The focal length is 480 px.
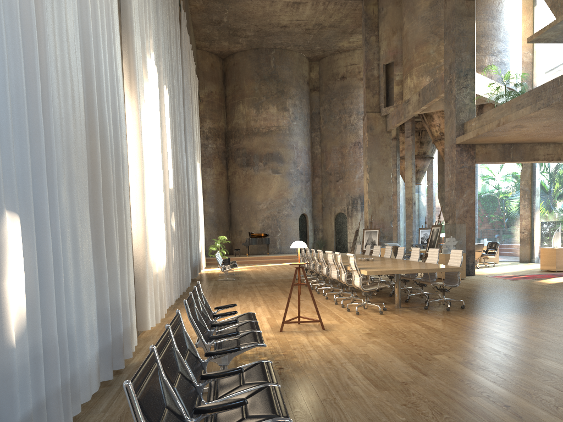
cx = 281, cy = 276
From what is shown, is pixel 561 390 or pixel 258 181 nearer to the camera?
pixel 561 390

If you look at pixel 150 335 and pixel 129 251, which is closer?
pixel 129 251

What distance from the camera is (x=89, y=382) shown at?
3906 mm

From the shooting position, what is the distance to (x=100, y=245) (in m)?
4.35

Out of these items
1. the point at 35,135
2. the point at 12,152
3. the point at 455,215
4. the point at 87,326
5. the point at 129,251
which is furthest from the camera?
the point at 455,215

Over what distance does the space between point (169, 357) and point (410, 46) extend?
18600 mm

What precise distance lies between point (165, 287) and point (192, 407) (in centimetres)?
586

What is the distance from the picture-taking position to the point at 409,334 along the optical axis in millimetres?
6408

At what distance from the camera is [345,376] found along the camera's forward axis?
4.64m

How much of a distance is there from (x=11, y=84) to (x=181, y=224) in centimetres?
879

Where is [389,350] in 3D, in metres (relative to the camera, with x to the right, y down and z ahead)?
(1.25, 0.86, 5.61)

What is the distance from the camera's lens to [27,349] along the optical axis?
8.94ft

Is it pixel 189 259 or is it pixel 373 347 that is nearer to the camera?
pixel 373 347

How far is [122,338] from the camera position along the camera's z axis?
487cm

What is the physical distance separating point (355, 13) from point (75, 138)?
22.3 metres

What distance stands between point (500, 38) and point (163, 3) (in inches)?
490

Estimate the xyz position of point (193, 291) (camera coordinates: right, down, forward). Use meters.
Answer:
(-0.91, 0.16, 5.03)

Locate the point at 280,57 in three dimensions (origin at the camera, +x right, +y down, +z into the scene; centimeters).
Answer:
(-8, -1197, 2641)

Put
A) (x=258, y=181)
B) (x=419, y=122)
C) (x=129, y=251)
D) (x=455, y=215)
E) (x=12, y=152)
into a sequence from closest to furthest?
1. (x=12, y=152)
2. (x=129, y=251)
3. (x=455, y=215)
4. (x=419, y=122)
5. (x=258, y=181)

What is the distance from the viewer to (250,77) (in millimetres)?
26489

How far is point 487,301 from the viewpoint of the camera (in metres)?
9.17

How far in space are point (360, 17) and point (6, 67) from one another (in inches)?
934

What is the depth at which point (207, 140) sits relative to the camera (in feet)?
87.7
